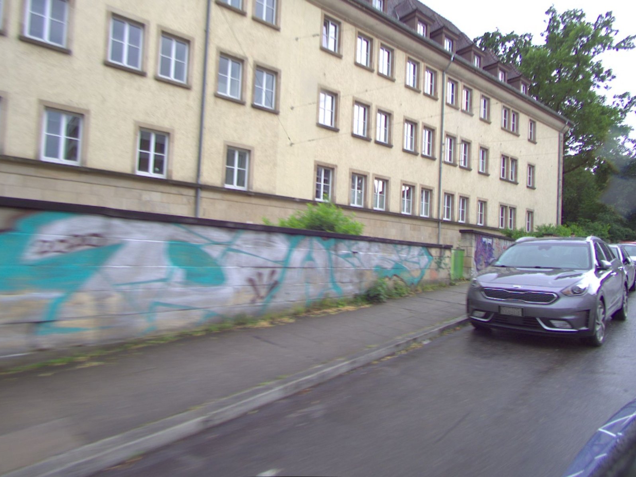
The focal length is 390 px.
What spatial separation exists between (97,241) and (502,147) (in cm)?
3247

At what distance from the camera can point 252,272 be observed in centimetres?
598

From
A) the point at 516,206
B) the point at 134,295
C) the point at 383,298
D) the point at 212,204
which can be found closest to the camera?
the point at 134,295

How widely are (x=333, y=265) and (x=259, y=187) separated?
36.7 ft

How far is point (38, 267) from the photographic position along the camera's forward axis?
385 centimetres

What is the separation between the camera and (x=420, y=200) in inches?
989

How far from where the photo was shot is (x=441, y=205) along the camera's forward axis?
26279 millimetres

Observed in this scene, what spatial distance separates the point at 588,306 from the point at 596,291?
220 mm

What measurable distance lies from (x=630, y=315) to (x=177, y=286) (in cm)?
824

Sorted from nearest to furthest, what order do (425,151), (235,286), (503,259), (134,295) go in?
(134,295) < (235,286) < (503,259) < (425,151)

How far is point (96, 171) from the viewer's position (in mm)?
13436

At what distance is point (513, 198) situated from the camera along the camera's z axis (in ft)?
106

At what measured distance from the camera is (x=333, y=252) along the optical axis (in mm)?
7426

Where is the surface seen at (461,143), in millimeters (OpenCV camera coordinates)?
(9837, -6294, 27817)

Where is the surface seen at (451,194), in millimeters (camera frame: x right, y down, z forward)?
(9122, -2878, 27678)

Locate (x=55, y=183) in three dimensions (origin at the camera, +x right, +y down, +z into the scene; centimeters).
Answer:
(-890, -180, 1284)

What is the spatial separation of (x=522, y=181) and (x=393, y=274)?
29.0m

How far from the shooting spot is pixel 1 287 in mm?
3642

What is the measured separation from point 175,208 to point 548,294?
1331cm

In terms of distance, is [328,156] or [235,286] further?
[328,156]

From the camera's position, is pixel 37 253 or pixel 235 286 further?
pixel 235 286

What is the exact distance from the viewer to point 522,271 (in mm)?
6400

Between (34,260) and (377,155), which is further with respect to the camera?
(377,155)
